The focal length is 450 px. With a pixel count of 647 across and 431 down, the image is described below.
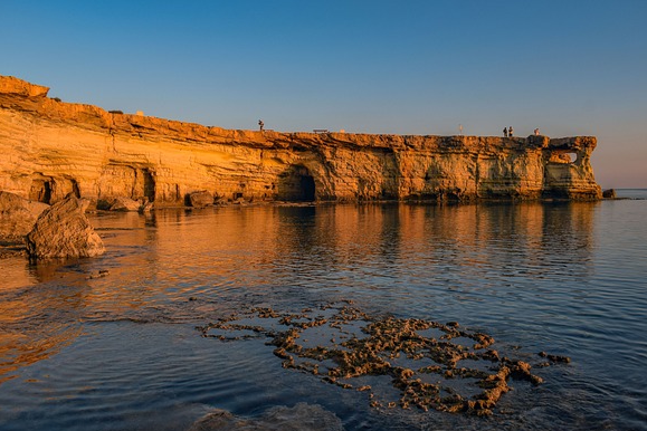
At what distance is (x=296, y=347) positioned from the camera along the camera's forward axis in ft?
22.2

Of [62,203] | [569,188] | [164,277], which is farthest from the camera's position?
[569,188]

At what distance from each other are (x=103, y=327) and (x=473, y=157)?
5491cm

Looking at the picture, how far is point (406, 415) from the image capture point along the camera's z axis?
4.66 metres

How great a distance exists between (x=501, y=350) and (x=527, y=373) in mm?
1003

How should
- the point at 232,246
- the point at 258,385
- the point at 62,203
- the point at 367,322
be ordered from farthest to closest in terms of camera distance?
1. the point at 232,246
2. the point at 62,203
3. the point at 367,322
4. the point at 258,385

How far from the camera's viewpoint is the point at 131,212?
3868 centimetres

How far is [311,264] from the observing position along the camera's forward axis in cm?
1460

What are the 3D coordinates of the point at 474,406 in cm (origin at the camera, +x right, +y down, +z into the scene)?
(163, 207, 483)

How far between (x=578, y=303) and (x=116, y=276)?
11.3 m

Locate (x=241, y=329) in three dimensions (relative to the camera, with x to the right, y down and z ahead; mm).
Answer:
(-1412, 1982, 7697)

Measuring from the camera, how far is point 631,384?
17.9 feet

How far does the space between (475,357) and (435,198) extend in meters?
52.9

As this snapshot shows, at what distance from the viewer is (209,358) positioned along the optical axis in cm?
628

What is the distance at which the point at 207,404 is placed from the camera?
4881 mm

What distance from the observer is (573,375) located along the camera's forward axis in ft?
18.7

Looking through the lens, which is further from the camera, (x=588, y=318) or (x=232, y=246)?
(x=232, y=246)

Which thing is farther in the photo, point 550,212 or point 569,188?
point 569,188

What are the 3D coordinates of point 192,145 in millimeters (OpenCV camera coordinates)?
(-13141, -7009, 44841)

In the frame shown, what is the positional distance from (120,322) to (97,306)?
1.36 m

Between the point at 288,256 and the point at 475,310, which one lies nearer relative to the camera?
the point at 475,310

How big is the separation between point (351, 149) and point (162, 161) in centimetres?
2207

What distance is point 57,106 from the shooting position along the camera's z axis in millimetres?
32605
